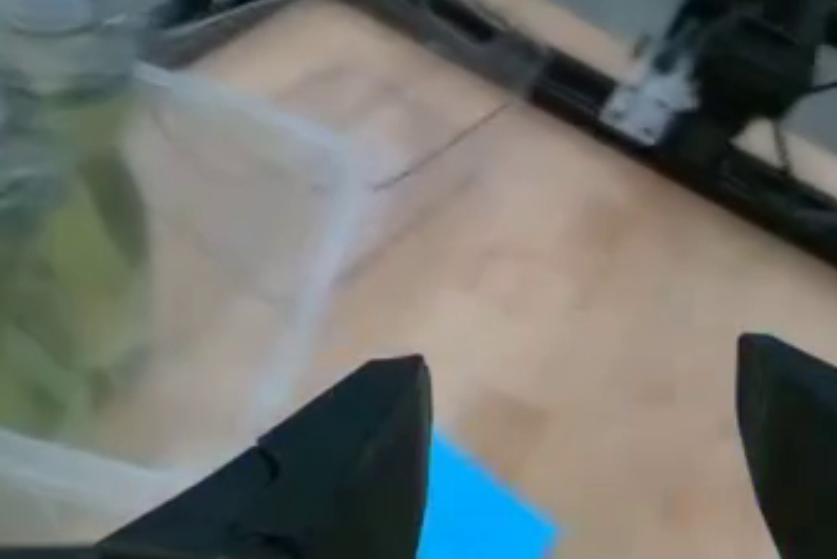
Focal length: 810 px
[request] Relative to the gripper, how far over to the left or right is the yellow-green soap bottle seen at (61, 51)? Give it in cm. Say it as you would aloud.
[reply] Sixteen centimetres to the left
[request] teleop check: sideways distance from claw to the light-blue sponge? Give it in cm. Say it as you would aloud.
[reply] Two centimetres to the left
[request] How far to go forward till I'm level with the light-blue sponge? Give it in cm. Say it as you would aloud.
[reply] Twenty-three centimetres
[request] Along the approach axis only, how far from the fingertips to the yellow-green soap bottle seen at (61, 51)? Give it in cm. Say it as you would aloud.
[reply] Seventeen centimetres
